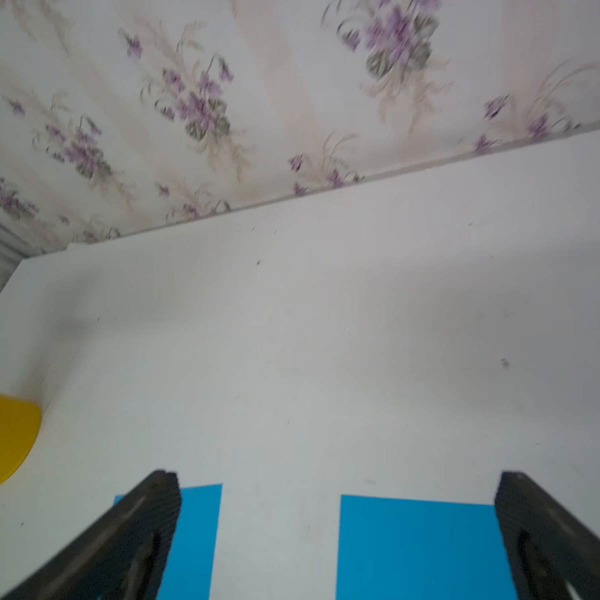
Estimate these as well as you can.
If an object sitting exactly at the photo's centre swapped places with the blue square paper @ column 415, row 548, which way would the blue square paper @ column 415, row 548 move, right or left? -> left
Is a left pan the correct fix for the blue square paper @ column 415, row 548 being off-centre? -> no
